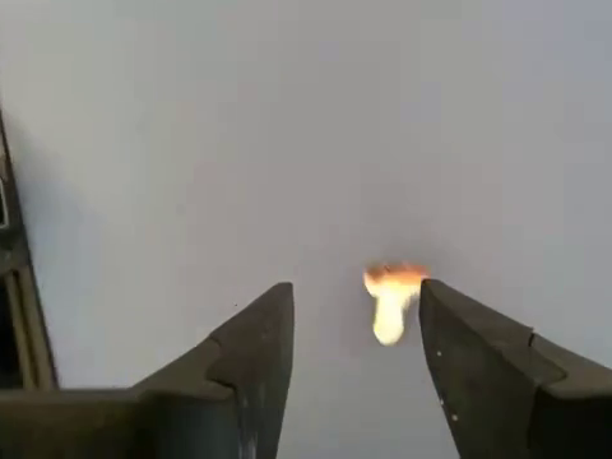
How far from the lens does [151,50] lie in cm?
27.1

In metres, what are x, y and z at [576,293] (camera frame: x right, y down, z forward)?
(0.117, 0.028, 0.174)

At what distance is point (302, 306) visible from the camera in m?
0.212

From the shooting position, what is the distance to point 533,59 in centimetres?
19.6

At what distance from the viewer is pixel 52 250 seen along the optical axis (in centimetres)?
27.0

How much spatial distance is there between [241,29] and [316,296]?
0.547 feet

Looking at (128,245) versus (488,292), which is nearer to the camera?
(488,292)

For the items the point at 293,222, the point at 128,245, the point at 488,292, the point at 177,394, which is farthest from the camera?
the point at 128,245

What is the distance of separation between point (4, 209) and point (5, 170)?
3.5 centimetres

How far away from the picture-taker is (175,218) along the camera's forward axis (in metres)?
0.245

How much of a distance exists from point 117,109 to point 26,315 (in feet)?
0.477

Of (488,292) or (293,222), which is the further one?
(293,222)

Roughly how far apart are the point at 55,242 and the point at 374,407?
8.75 inches

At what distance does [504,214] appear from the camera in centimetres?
18.9

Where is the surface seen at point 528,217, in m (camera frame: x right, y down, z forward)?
(0.102, -0.006, 0.185)

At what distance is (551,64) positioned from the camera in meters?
0.193

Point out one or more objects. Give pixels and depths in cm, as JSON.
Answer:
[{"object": "mushroom", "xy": [392, 302], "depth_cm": 19.7}]

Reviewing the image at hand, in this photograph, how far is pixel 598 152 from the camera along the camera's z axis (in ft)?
0.592
